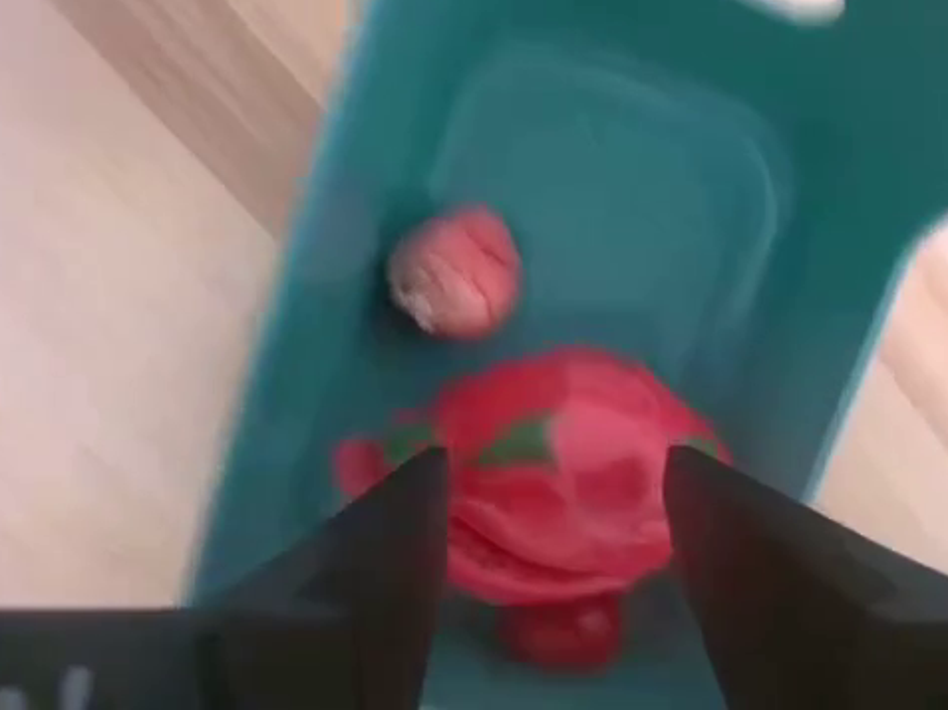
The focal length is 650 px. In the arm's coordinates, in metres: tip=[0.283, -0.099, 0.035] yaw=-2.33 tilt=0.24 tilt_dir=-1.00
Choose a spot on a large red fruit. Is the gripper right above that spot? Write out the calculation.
Large red fruit: pixel (561, 482)
Spot straight below the gripper: (560, 451)
Gap right in the image ≈ 0.001 m
Gap up in the image ≈ -0.005 m
Image right, in the arm's axes = (cos(yaw), sin(yaw)) = (cos(-2.33), sin(-2.33)) = (-0.688, -0.725)
Image up, in the arm's axes = (-sin(yaw), cos(yaw)) = (0.725, -0.688)
Move = gap right · image right + gap up · image up = 0.001 · (-0.688, -0.725) + (-0.005) · (0.725, -0.688) = (-0.004, 0.003) m
New position = tip + move = (0.283, -0.099) + (-0.004, 0.003) = (0.279, -0.096) m
Length of the move = √((-0.004)² + 0.003²) = 0.005 m
Lined up (within 0.02 m)? 0.005 < 0.02, so yes
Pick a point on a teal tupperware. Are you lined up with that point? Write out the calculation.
Teal tupperware: pixel (670, 174)
Spot straight below the gripper: (560, 451)
Gap right in the image ≈ 0.031 m
Gap up in the image ≈ 0.056 m
Image right, in the arm's axes = (cos(yaw), sin(yaw)) = (cos(-2.33), sin(-2.33)) = (-0.688, -0.725)
Image up, in the arm's axes = (-sin(yaw), cos(yaw)) = (0.725, -0.688)
Move = gap right · image right + gap up · image up = 0.031 · (-0.688, -0.725) + 0.056 · (0.725, -0.688) = (0.019, -0.061) m
New position = tip + move = (0.283, -0.099) + (0.019, -0.061) = (0.302, -0.160) m
Length of the move = √(0.019² + (-0.061)²) = 0.064 m
Lined up (within 0.02 m)? 0.064 ≥ 0.02, so no
